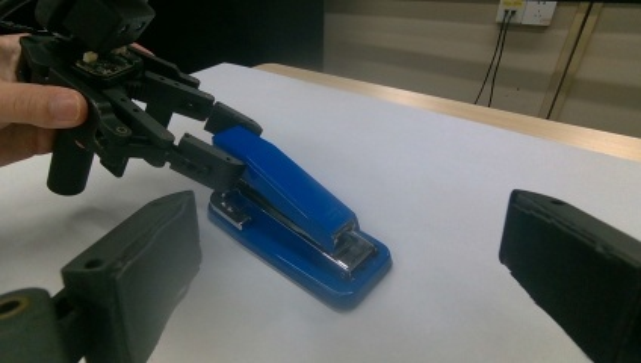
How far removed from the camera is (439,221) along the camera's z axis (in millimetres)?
226

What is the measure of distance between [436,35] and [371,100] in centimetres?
112.0

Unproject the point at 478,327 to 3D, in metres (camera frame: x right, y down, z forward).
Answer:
(0.079, 0.073, 0.163)

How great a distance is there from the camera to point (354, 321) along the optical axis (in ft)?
0.55

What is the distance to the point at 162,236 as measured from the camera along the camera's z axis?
7.2 centimetres

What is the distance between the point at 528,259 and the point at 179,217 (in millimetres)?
84

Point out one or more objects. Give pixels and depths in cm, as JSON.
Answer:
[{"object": "stapler", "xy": [294, 204], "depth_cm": 18.4}]

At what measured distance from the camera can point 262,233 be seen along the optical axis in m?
0.21

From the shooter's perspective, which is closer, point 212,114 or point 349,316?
point 349,316

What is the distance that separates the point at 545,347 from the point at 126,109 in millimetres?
245

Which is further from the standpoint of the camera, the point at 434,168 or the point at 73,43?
the point at 434,168

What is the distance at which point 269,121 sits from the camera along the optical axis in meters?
0.37

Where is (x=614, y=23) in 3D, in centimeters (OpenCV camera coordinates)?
(93.9, -50.3, 104.5)

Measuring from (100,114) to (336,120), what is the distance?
0.24 meters

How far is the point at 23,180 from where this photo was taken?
298 mm

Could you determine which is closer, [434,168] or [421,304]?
[421,304]

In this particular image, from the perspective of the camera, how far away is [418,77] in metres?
1.46

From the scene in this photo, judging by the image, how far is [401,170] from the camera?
28.1 cm
